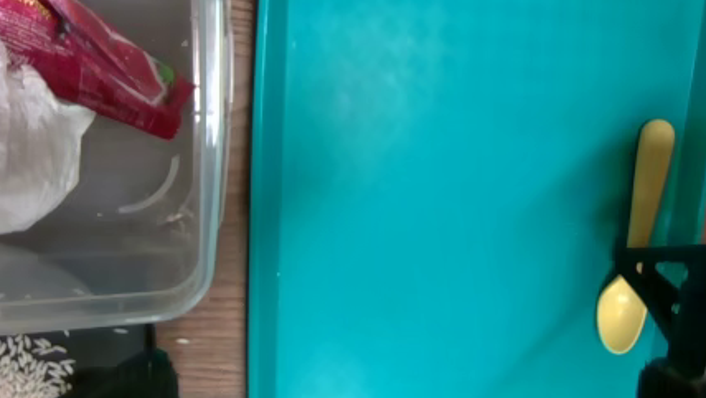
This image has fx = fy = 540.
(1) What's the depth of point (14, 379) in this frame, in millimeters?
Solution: roughly 292 millimeters
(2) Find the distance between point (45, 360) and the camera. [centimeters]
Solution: roughly 29.4 centimeters
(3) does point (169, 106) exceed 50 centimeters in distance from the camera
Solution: no
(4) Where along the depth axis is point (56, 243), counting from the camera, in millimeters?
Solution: roughly 277 millimeters
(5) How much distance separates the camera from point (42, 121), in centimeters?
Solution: roughly 24.6 centimeters
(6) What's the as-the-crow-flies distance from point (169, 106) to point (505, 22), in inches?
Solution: roughly 7.6 inches
